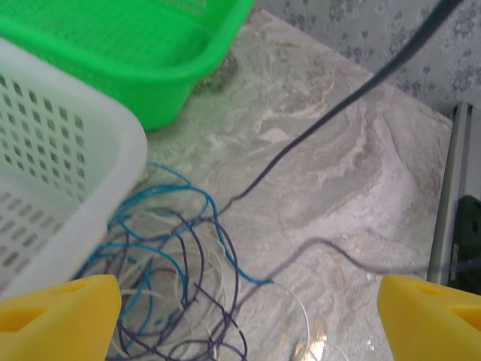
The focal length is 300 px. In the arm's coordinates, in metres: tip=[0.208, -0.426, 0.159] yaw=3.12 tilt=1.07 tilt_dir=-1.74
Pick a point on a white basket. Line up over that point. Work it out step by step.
White basket: pixel (74, 146)
Going straight down, the gripper lands at: (197, 342)
Gap right in the image ~ -0.093 m
Gap up in the image ~ 0.095 m
Image right, in the arm's axes = (cos(yaw), sin(yaw)) = (cos(3.12), sin(3.12)) = (-1.000, 0.022)
Image up, in the arm's axes = (-sin(yaw), cos(yaw)) = (-0.022, -1.000)
Move = gap right * image right + gap up * image up = -0.093 * (-1.000, 0.022) + 0.095 * (-0.022, -1.000) = (0.091, -0.097) m
Target = tip + move = (0.208, -0.426) + (0.091, -0.097) = (0.299, -0.523) m
Length of the move = sqrt(0.091**2 + (-0.097)**2) = 0.133 m
Lined up before the move (within 0.02 m)? 0.133 >= 0.02, so no
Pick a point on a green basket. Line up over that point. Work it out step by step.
Green basket: pixel (144, 52)
Going straight down, the gripper lands at: (197, 342)
Gap right in the image ~ -0.090 m
Gap up in the image ~ 0.291 m
Image right, in the arm's axes = (cos(yaw), sin(yaw)) = (cos(3.12), sin(3.12)) = (-1.000, 0.022)
Image up, in the arm's axes = (-sin(yaw), cos(yaw)) = (-0.022, -1.000)
Move = gap right * image right + gap up * image up = -0.090 * (-1.000, 0.022) + 0.291 * (-0.022, -1.000) = (0.084, -0.293) m
Target = tip + move = (0.208, -0.426) + (0.084, -0.293) = (0.292, -0.719) m
Length of the move = sqrt(0.084**2 + (-0.293)**2) = 0.305 m
Lined up before the move (within 0.02 m)? 0.305 >= 0.02, so no
